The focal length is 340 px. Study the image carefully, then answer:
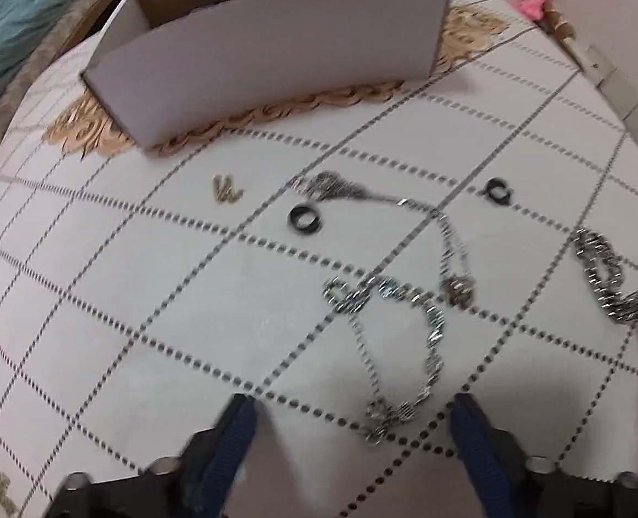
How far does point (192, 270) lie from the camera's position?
14.4cm

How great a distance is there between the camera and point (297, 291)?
13.5 cm

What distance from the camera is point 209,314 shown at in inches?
5.31

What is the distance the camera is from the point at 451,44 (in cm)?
19.4

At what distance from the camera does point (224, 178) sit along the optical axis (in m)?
0.160

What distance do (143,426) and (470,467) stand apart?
0.131m

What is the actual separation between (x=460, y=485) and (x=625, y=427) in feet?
0.304

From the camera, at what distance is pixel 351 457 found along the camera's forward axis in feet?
0.356

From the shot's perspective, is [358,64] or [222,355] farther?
[358,64]

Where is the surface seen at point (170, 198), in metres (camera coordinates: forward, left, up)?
(0.160, 0.076, 0.033)

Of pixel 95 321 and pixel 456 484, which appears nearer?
pixel 456 484

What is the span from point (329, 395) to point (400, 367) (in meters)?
0.029

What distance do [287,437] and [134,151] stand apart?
0.599 feet

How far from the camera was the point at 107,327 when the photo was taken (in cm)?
13.8

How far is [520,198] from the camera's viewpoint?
142mm

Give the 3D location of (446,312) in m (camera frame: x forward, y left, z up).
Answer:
(0.126, -0.051, -0.020)

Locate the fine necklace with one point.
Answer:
[403,353]

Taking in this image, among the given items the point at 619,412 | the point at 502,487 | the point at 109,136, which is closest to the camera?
the point at 502,487
